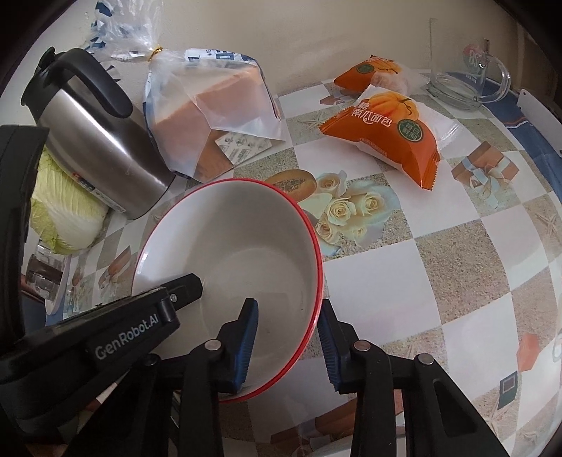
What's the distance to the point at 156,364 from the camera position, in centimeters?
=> 6.3
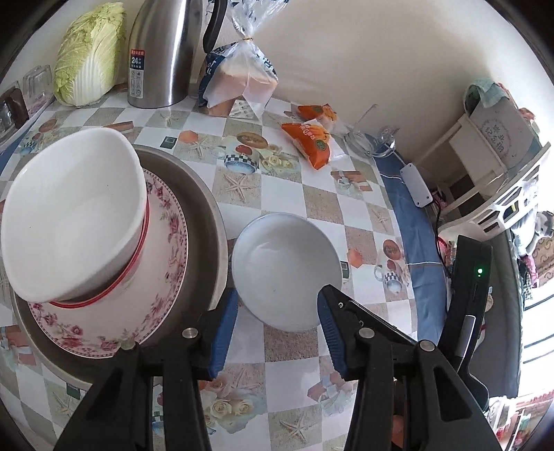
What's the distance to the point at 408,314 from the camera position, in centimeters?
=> 29.6
